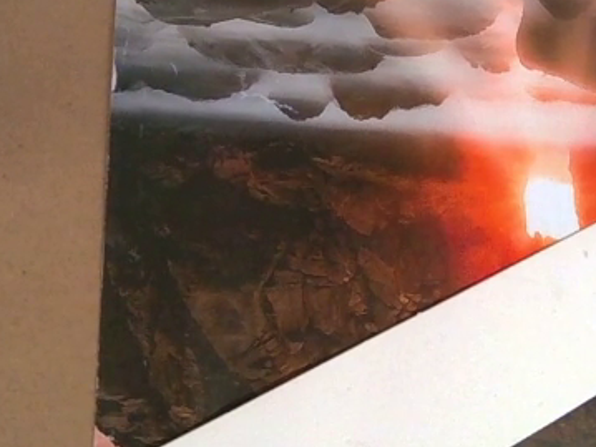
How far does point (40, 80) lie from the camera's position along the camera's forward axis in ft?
0.712

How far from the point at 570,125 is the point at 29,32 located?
18.7 cm

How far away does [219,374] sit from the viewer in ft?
0.726

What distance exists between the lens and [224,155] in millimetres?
227

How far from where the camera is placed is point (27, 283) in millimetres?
211

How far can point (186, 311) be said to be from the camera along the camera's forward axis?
22.0 centimetres

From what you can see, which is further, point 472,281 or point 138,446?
point 472,281

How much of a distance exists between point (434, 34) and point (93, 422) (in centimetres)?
16.7

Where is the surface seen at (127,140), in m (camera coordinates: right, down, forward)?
(-0.053, -0.026, 0.221)

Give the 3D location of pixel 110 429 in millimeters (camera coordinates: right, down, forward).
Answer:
(-55, 59, 213)

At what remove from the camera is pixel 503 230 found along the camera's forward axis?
0.247m

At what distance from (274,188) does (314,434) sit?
76mm

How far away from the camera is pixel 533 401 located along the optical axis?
243 mm

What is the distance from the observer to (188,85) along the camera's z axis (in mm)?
227

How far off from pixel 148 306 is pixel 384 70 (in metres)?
0.110

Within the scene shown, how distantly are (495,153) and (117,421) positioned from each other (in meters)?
0.150

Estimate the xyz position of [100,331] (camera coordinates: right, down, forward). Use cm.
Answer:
(-5.9, 3.2, 21.5)

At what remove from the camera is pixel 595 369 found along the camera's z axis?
249 mm

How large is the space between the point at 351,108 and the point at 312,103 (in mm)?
13

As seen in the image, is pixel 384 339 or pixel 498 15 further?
pixel 498 15

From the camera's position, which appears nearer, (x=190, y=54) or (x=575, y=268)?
(x=190, y=54)
